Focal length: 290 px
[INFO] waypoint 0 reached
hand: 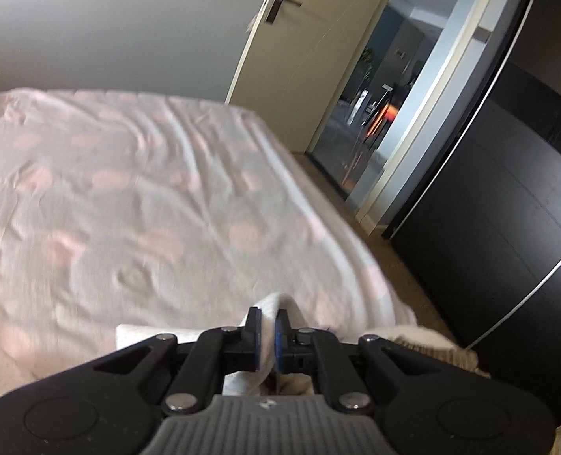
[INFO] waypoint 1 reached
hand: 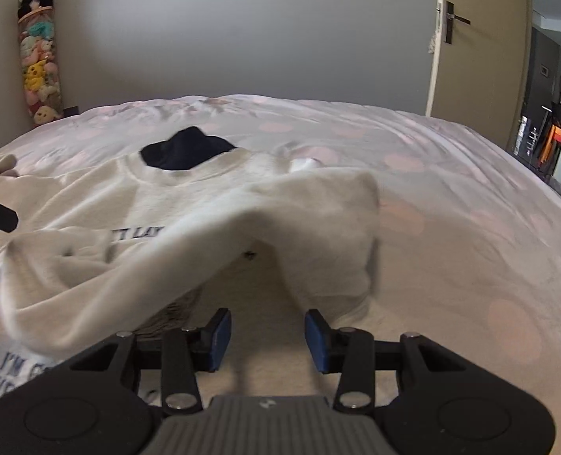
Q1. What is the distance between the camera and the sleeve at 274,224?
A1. 148mm.

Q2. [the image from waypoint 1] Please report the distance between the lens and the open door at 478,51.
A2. 1177mm.

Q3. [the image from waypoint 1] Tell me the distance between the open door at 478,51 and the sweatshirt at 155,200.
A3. 1852mm.

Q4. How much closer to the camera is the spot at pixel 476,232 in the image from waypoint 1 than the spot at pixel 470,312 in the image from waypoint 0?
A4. 795mm.

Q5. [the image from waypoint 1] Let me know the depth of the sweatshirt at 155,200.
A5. 312mm.

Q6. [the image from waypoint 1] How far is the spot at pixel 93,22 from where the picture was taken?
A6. 1232mm.

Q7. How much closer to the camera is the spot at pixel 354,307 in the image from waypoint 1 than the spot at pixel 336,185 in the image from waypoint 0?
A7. 1875mm.

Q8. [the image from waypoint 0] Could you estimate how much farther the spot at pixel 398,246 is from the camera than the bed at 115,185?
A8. 1102mm.

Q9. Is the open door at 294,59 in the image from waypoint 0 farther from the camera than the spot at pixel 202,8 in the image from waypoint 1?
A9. Yep.

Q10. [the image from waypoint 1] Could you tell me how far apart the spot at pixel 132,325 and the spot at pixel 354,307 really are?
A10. 150mm.

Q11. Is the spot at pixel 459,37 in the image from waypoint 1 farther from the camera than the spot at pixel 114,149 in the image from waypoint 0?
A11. Yep.

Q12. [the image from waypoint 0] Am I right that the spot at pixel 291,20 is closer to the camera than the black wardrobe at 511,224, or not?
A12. Nope.

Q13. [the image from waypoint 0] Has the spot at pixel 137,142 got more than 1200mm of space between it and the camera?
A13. Nope.

